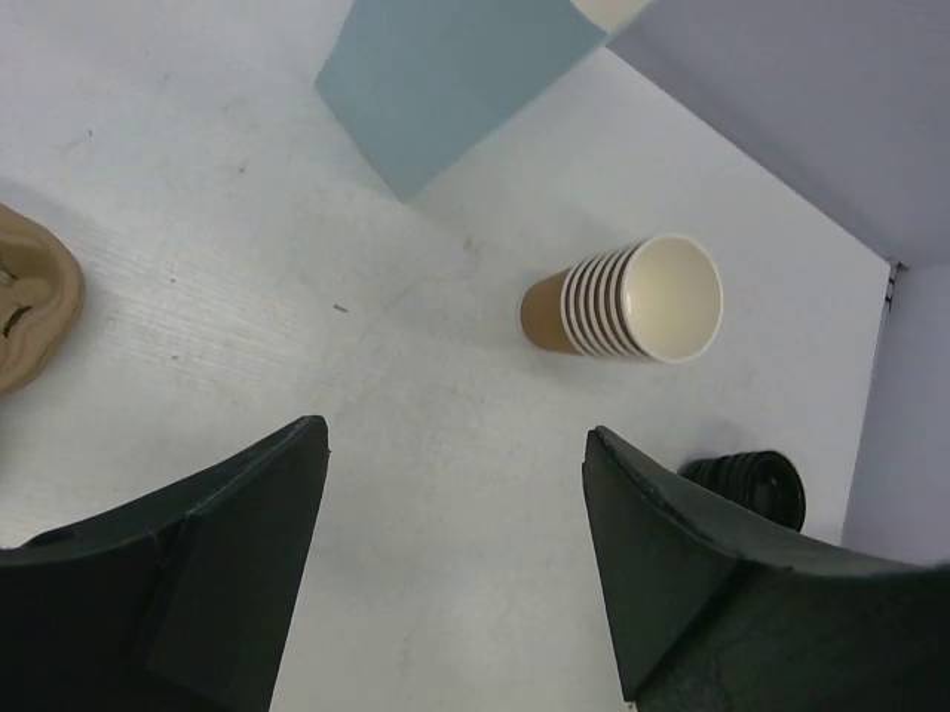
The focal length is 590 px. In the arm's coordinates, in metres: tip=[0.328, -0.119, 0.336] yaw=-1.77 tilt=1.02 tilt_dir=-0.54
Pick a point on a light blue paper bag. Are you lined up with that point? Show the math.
Light blue paper bag: pixel (447, 76)
Going straight down, the gripper lands at: (261, 402)
Gap right in the picture ≈ 0.071 m
Gap up in the picture ≈ 0.188 m
Picture right, in the arm's axes = (cos(yaw), sin(yaw)) = (cos(-1.77), sin(-1.77)) = (-0.198, -0.980)
Picture up, in the arm's axes = (-sin(yaw), cos(yaw)) = (0.980, -0.198)
Move = gap right × picture right + gap up × picture up = 0.071 × (-0.198, -0.980) + 0.188 × (0.980, -0.198) = (0.170, -0.107) m
Goal = tip + move = (0.328, -0.119) + (0.170, -0.107) = (0.498, -0.226) m
Length of the move = √(0.170² + (-0.107)²) = 0.201 m
Lined up (within 0.02 m)? 0.201 ≥ 0.02, so no
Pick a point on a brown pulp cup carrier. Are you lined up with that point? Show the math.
Brown pulp cup carrier: pixel (30, 297)
Going straight down, the gripper lands at: (261, 402)
Gap right in the picture ≈ -0.138 m
Gap up in the picture ≈ 0.064 m
Picture right, in the arm's axes = (cos(yaw), sin(yaw)) = (cos(-1.77), sin(-1.77)) = (-0.198, -0.980)
Picture up, in the arm's axes = (-sin(yaw), cos(yaw)) = (0.980, -0.198)
Move = gap right × picture right + gap up × picture up = -0.138 × (-0.198, -0.980) + 0.064 × (0.980, -0.198) = (0.090, 0.123) m
Goal = tip + move = (0.328, -0.119) + (0.090, 0.123) = (0.418, 0.004) m
Length of the move = √(0.090² + 0.123²) = 0.152 m
Lined up (within 0.02 m)? 0.152 ≥ 0.02, so no
